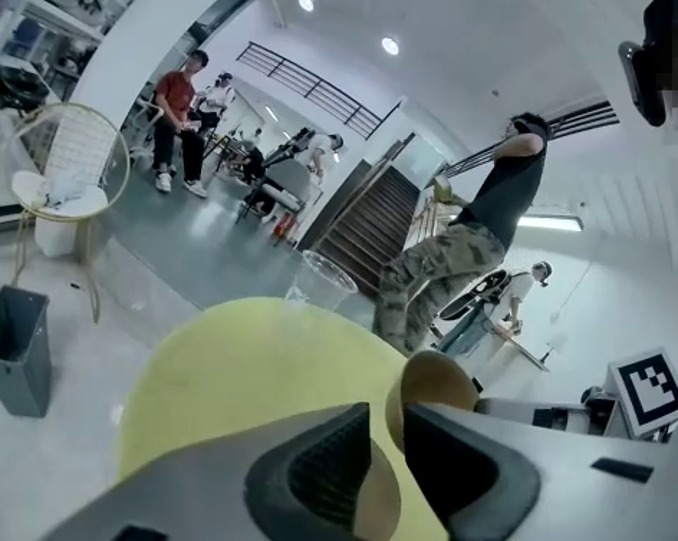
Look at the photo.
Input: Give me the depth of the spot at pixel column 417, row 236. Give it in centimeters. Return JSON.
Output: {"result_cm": 379.9}
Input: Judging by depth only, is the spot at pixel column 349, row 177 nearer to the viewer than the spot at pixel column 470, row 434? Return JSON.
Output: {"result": false}
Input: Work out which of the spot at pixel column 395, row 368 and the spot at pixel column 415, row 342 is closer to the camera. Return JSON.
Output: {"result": "spot at pixel column 395, row 368"}
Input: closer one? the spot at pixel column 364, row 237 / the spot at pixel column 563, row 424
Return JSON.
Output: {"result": "spot at pixel column 563, row 424"}
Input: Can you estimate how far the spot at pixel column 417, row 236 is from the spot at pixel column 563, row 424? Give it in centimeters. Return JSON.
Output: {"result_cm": 399.0}
